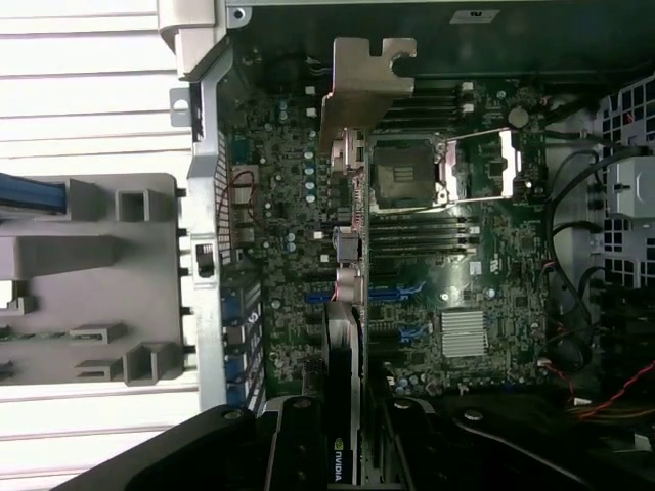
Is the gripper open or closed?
The gripper is closed around the item it's holding.
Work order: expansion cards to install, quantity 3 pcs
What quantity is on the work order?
3 pcs
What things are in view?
Gripper, NVIDIA card, motherboard, computer case, cables, grey tray
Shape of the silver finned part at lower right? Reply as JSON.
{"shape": "square"}
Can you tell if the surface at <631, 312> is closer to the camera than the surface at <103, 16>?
Yes.
